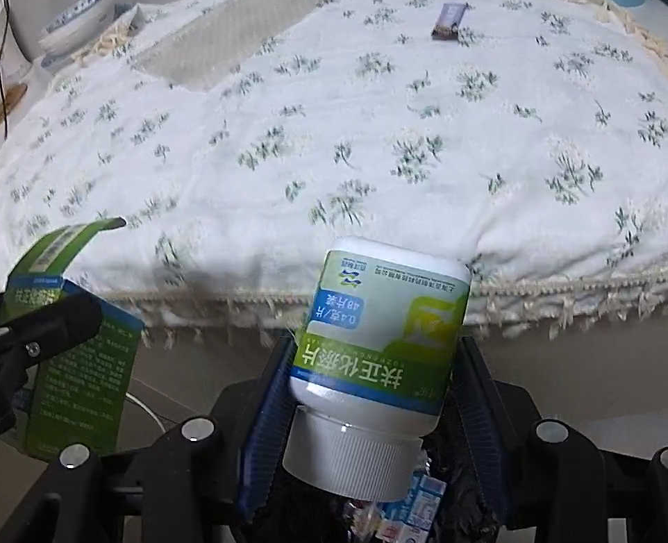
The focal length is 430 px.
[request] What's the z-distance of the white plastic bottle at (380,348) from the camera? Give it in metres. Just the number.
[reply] 0.104
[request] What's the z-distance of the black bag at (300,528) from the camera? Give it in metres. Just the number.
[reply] 0.461
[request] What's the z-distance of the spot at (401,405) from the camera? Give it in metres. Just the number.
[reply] 0.101
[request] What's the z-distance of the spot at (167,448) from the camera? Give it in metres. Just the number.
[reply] 0.073
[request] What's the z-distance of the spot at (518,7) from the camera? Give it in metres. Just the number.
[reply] 0.385
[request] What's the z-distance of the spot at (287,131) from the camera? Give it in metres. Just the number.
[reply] 0.331
